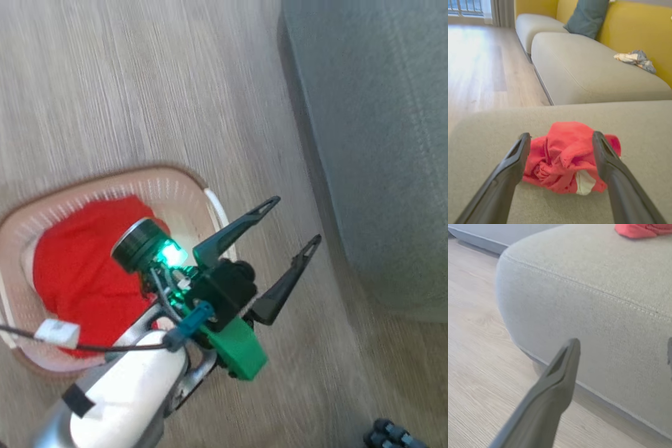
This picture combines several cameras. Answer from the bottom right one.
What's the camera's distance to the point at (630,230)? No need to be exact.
Around 0.40 m.
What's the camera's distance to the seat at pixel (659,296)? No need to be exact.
Around 0.29 m.
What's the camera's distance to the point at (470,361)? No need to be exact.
Around 0.77 m.
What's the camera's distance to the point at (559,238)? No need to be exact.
Around 0.46 m.
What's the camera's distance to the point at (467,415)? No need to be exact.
Around 0.63 m.
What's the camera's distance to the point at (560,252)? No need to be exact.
Around 0.42 m.
